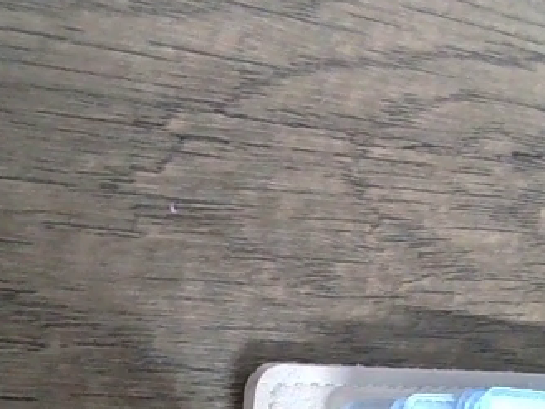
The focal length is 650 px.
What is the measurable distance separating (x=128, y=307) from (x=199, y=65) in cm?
4.0

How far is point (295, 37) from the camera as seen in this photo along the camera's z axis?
0.375 ft

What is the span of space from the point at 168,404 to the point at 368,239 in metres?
0.046

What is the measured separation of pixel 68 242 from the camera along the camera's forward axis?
92 mm

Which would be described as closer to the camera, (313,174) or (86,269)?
(86,269)

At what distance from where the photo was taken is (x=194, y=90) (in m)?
0.104

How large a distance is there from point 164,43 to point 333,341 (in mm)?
56

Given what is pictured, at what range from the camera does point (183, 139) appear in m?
0.102

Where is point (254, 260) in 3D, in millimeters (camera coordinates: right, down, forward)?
(-3, 9, 106)

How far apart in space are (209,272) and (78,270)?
0.068 feet

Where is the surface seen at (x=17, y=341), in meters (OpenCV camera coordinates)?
(-0.036, 0.019, 0.087)

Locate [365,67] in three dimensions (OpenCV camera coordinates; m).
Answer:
(0.016, -0.024, 0.121)

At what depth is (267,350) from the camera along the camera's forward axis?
0.106 m

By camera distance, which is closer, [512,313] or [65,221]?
[65,221]

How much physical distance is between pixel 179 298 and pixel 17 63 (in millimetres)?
42

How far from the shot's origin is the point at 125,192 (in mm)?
97

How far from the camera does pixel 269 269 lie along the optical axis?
10.7 centimetres

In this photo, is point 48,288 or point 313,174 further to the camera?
point 313,174

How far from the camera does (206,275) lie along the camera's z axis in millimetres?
102

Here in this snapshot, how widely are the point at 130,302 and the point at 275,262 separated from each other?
0.084 feet

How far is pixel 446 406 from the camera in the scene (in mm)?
101
